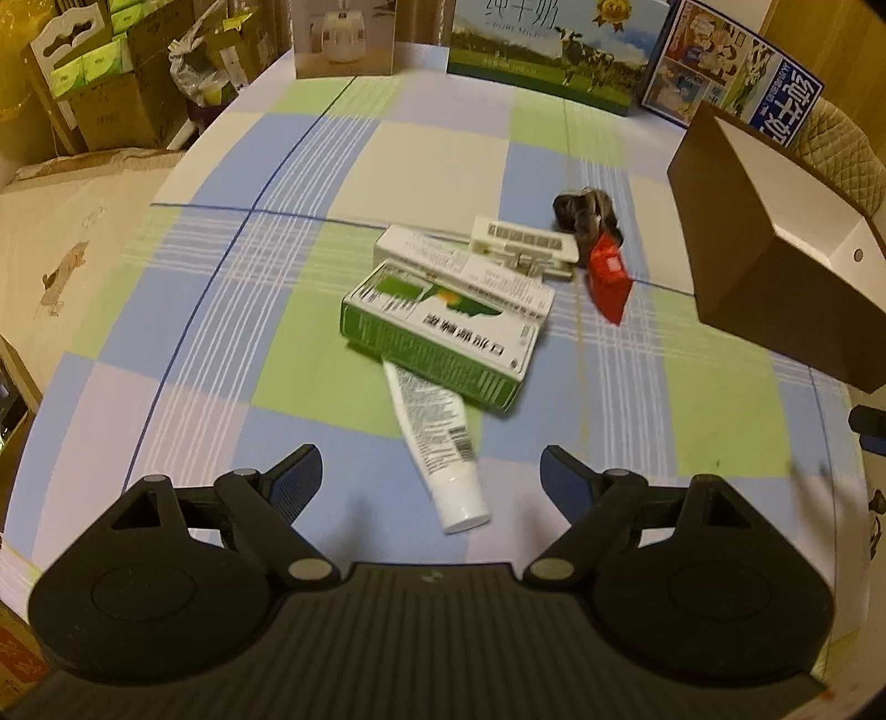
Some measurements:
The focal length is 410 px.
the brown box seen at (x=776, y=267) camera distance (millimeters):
236
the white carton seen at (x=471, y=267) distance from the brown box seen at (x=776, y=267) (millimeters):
247
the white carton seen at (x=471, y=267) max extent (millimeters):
125
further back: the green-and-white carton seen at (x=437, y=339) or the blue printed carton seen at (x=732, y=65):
blue printed carton
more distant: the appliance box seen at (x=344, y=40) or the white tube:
appliance box
